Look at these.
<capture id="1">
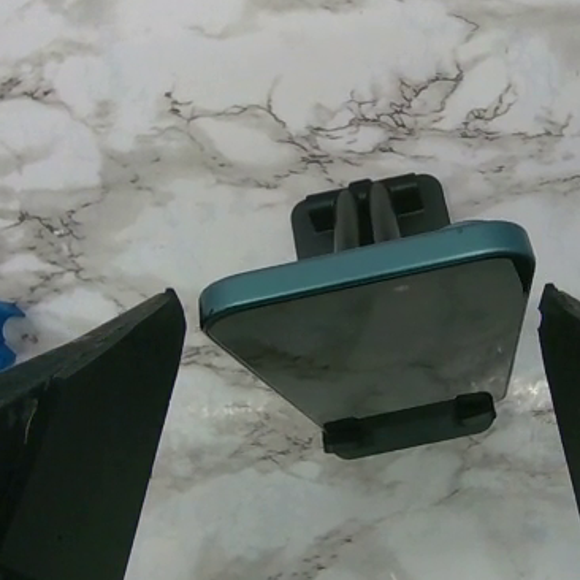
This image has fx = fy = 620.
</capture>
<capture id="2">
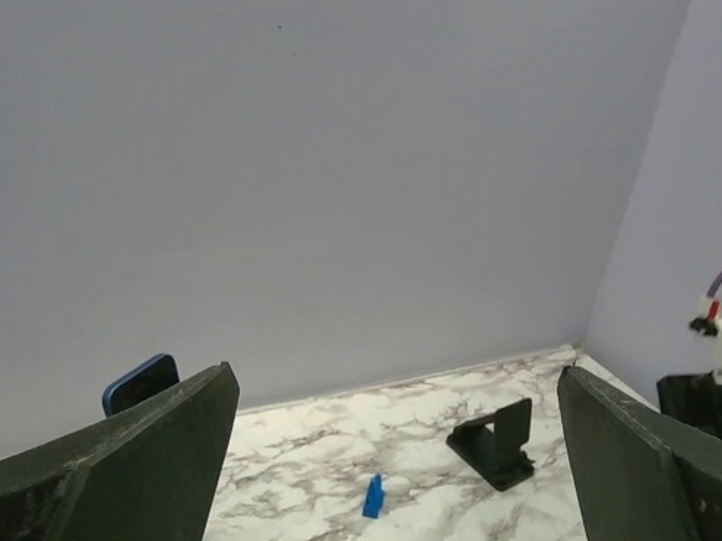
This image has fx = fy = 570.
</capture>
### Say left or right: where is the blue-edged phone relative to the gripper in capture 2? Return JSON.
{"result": "left"}

